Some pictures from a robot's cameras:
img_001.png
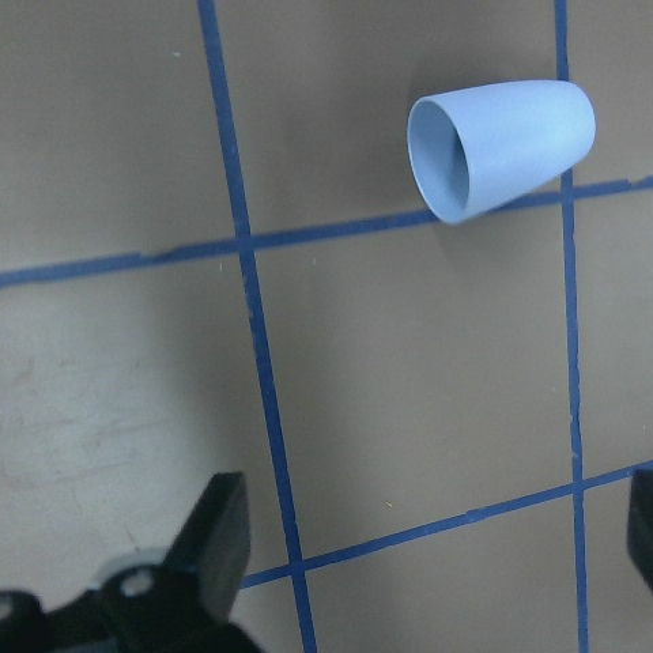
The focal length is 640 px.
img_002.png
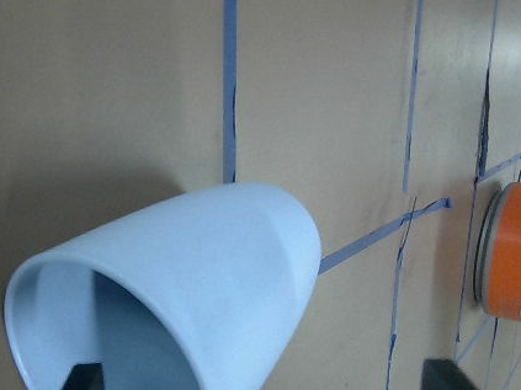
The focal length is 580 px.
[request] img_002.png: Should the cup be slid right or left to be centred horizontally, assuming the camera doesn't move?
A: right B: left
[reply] A
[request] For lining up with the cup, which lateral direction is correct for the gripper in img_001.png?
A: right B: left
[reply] A
